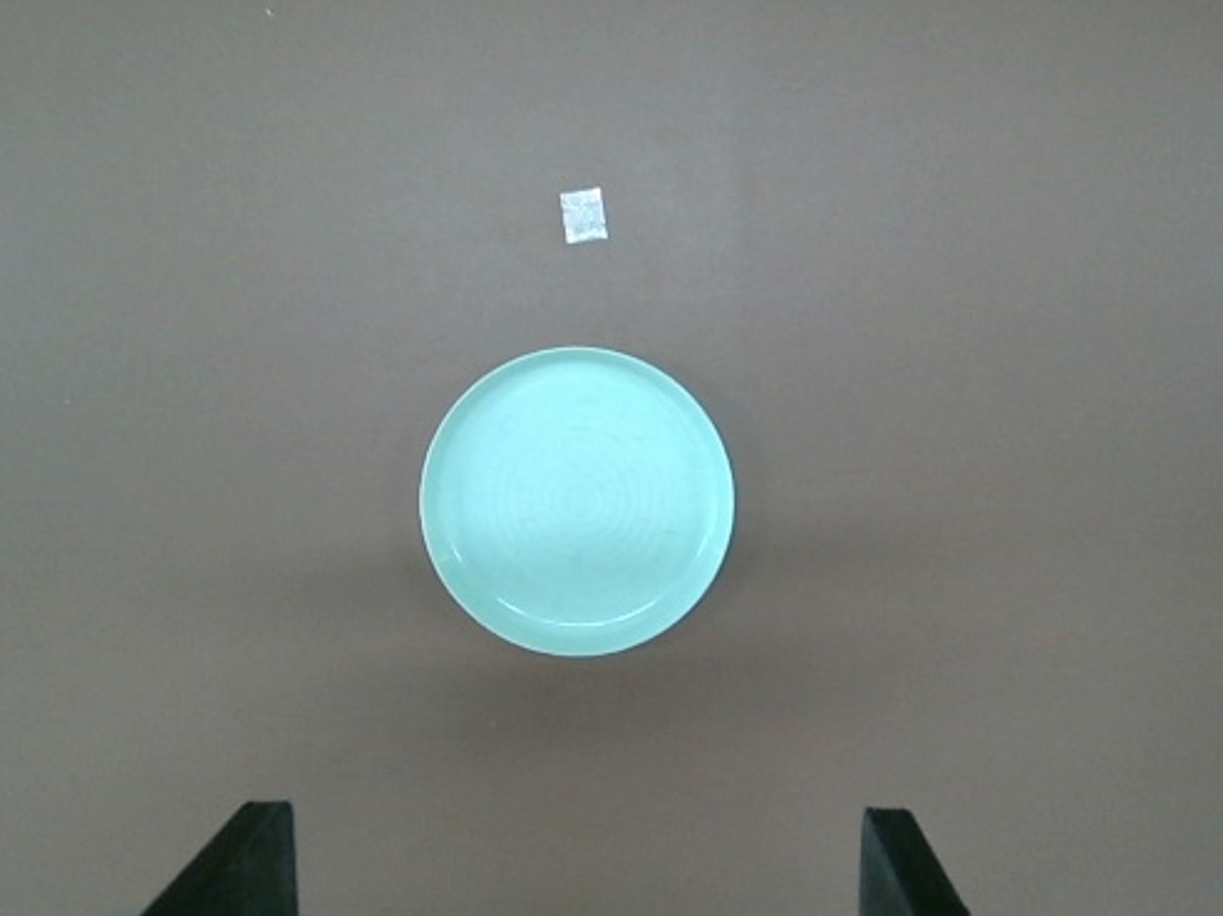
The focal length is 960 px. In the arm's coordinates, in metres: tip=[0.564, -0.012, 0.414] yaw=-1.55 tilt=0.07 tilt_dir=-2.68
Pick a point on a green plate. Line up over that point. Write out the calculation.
Green plate: at (581, 500)
Spot straight below the gripper: (606, 466)
Gap right in the picture ≈ -0.015 m
Gap up in the picture ≈ -0.020 m
Picture right, in the arm's axes = (cos(yaw), sin(yaw)) = (cos(-1.55), sin(-1.55)) = (0.021, -1.000)
Picture up, in the arm's axes = (-sin(yaw), cos(yaw)) = (1.000, 0.021)
Move = gap right × picture right + gap up × picture up = -0.015 × (0.021, -1.000) + (-0.020) × (1.000, 0.021) = (-0.020, 0.015) m
Goal = tip + move = (0.564, -0.012) + (-0.020, 0.015) = (0.544, 0.003) m
Distance to move = √((-0.020)² + 0.015²) = 0.025 m
Lined up already (within 0.02 m)? 0.025 ≥ 0.02, so no
